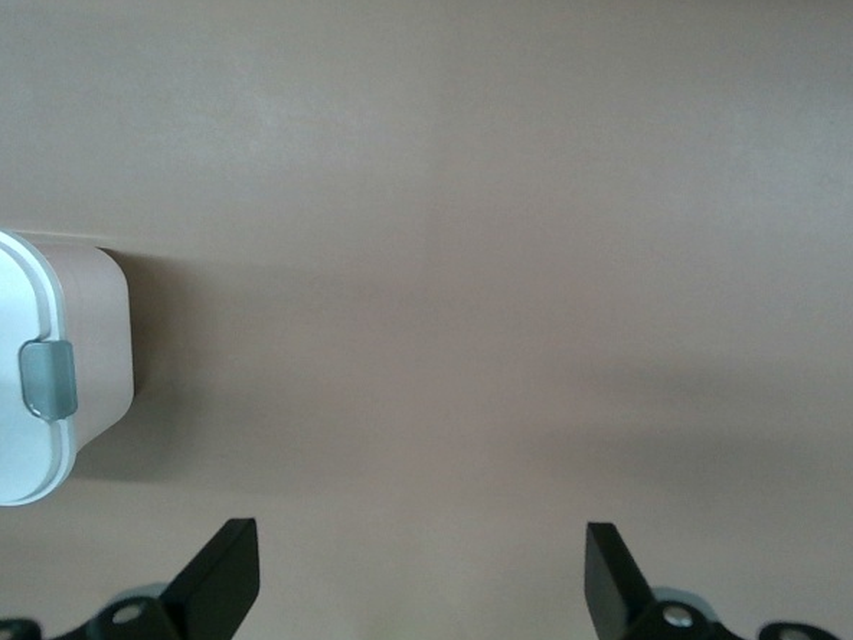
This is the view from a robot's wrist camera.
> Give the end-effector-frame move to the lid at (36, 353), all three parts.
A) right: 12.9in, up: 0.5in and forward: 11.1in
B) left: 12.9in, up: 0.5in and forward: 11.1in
B
